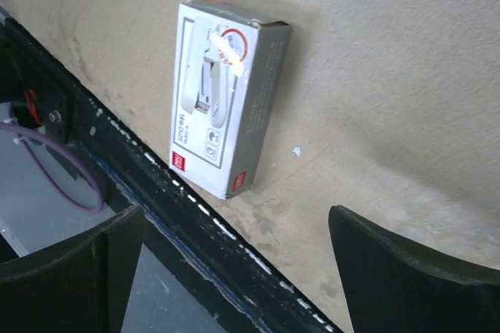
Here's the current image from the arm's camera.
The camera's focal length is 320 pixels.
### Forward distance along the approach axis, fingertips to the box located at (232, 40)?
7.0 centimeters

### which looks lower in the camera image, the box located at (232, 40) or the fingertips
the fingertips

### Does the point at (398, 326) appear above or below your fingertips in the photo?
below

